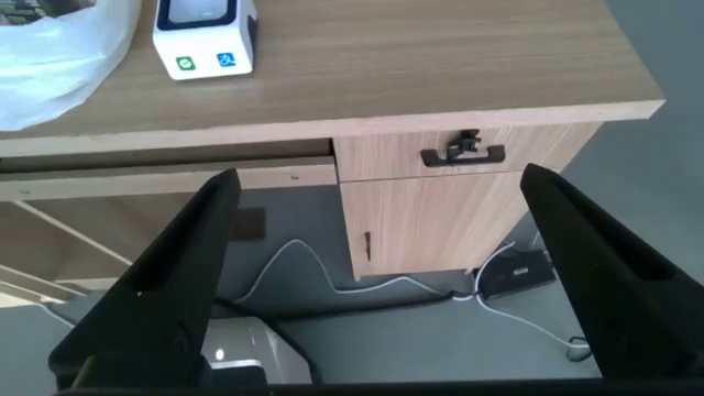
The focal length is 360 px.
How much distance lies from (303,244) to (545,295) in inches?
28.17

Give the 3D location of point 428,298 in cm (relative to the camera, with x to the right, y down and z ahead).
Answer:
(22.4, 30.0, 102.3)

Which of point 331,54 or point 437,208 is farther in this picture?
point 437,208

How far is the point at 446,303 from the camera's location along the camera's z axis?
1019mm

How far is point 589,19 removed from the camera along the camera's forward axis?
1.456 ft

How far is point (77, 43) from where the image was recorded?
362 millimetres

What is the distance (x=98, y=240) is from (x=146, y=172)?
0.368 m

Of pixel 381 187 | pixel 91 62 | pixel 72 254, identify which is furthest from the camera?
pixel 72 254

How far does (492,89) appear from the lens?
392 millimetres

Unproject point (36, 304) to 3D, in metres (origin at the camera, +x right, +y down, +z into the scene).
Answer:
(-0.883, 0.312, 0.997)

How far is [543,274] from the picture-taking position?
104.1cm

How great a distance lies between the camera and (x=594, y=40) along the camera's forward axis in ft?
1.395

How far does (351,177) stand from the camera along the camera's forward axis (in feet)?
1.670

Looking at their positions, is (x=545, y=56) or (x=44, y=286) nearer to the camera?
(x=545, y=56)

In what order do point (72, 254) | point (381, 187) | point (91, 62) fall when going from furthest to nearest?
point (72, 254), point (381, 187), point (91, 62)

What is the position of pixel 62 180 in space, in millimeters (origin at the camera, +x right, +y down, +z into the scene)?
(-401, -18, 493)

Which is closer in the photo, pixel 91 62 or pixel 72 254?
pixel 91 62

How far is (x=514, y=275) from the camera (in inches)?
41.08

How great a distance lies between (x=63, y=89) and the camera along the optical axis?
387mm

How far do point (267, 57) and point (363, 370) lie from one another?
0.834 meters

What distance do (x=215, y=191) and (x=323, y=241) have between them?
0.951 metres

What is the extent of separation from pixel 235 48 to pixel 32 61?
0.648 feet

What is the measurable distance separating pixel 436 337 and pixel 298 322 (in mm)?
384
